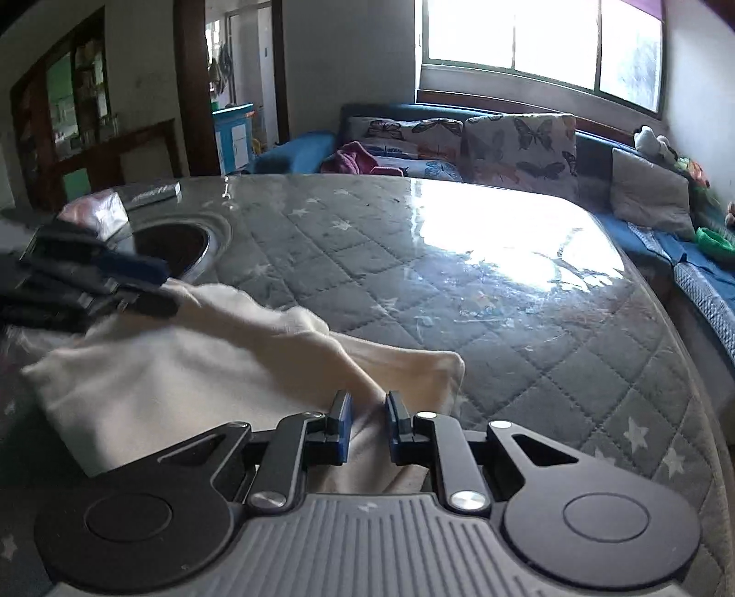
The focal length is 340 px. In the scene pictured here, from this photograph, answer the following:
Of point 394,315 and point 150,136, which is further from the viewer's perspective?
point 150,136

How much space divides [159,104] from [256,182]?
2.32 metres

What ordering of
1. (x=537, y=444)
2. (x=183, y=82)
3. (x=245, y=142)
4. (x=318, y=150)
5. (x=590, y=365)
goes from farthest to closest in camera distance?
1. (x=245, y=142)
2. (x=183, y=82)
3. (x=318, y=150)
4. (x=590, y=365)
5. (x=537, y=444)

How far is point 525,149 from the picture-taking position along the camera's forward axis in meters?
1.45

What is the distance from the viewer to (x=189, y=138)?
2014 millimetres

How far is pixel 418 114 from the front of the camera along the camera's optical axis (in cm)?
160.0

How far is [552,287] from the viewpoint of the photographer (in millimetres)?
280

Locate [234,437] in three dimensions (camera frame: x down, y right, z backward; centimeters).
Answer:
(3.1, -3.4, -8.0)

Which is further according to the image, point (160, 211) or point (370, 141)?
point (370, 141)

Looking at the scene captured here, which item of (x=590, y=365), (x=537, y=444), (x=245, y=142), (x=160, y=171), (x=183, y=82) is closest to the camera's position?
(x=537, y=444)

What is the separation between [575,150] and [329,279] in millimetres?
1801

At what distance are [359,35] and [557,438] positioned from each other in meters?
2.12

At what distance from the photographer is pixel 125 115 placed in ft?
6.13

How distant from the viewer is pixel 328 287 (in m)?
0.28

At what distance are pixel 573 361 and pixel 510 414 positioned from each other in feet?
0.24

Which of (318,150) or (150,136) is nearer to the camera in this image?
(318,150)

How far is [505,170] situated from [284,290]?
1.63m

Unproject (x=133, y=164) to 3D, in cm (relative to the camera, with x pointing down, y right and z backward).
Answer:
(-122.4, -183.4, -202.8)

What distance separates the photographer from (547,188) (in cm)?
148.4

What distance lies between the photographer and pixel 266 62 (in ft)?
10.75

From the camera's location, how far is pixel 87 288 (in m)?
0.13

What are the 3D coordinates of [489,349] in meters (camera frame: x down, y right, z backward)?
(0.020, 0.084, -0.222)

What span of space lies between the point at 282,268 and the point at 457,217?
0.23m
